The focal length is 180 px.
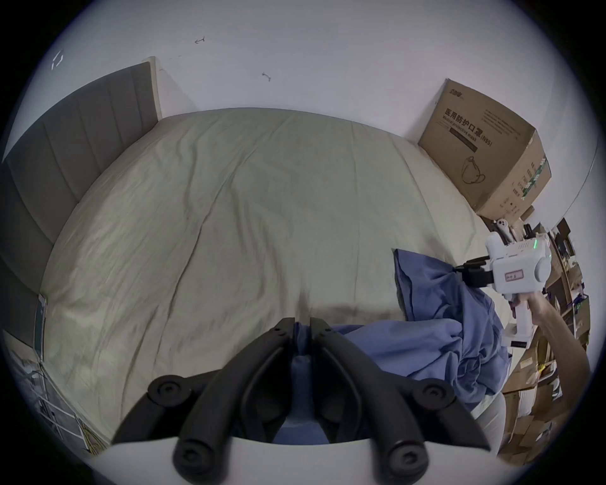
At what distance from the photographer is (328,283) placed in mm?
243

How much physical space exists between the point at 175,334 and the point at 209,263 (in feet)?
0.357

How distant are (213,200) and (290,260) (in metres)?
0.183

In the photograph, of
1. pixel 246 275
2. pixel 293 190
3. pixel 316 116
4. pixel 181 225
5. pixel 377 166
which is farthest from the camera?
pixel 316 116

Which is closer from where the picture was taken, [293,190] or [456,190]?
[293,190]

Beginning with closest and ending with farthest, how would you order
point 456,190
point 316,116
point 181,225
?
1. point 181,225
2. point 456,190
3. point 316,116

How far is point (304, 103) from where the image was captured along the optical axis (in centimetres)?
69.9

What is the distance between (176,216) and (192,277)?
129 mm

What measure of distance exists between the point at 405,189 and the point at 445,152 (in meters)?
0.596

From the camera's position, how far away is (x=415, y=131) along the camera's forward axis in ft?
2.617

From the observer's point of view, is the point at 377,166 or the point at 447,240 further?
the point at 377,166

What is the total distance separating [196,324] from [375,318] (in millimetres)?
236

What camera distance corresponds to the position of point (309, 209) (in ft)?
1.045

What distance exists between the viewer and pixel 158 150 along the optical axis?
38.7cm

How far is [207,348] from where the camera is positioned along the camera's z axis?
0.167m

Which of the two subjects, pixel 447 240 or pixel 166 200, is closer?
pixel 166 200

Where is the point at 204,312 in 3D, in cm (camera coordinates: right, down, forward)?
(-12.2, 8.6, 19.0)

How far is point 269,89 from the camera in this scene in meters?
0.627

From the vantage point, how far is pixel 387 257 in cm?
28.8

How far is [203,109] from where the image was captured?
0.641m

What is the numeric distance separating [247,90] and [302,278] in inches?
35.15

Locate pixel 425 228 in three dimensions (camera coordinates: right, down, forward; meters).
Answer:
(0.288, -0.036, 0.358)

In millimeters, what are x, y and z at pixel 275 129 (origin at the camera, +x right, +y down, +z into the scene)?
(-93, -382, 520)
